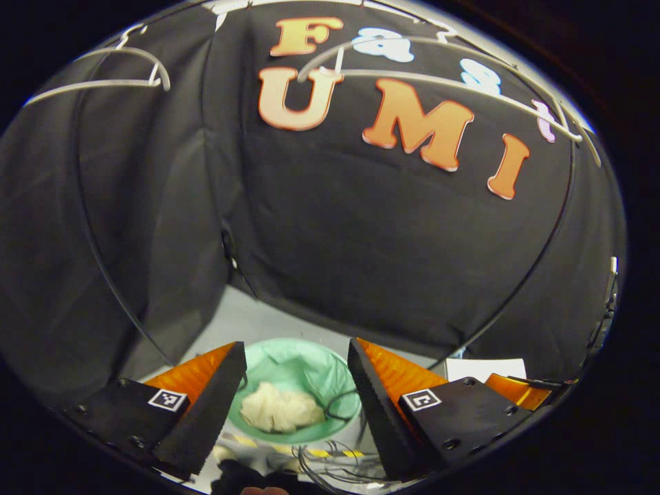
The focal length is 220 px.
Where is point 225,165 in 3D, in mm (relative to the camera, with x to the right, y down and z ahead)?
(-456, -427, 843)

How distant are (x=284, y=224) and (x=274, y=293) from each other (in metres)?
0.474

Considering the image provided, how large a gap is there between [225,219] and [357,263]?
67.1 centimetres

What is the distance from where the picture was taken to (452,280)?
0.840m

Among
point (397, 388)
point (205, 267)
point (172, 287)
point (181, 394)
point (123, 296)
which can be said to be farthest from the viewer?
point (205, 267)

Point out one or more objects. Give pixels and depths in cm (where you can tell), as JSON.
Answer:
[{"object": "cream clothes", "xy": [280, 406]}, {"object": "green laundry hamper", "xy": [298, 353], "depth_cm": 59.9}]

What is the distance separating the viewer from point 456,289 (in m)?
0.844

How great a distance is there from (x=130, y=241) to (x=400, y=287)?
1.135m

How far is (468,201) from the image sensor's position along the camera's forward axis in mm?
678

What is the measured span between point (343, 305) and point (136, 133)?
48.54 inches

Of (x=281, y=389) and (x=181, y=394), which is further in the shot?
(x=281, y=389)

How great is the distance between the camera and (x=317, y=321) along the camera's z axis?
112.7 cm

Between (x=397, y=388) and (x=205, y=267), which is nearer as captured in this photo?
(x=397, y=388)

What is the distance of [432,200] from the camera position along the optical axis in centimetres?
74.2

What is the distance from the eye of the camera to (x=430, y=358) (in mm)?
1087

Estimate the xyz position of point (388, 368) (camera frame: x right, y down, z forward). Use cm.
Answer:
(3.7, 7.8, 10.7)

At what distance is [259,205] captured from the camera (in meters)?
0.926

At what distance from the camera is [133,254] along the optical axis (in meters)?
0.569
